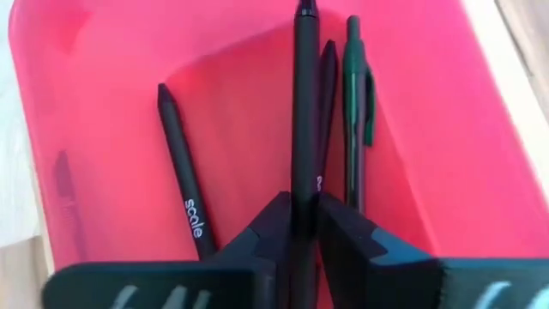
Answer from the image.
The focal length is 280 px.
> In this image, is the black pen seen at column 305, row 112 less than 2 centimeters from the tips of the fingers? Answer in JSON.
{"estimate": false}
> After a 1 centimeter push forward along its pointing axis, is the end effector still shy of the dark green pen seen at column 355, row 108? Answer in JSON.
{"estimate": true}
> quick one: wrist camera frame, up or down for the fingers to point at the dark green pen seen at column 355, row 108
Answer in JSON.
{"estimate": "up"}
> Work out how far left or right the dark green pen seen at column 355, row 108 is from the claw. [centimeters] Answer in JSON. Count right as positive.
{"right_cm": 2.3}
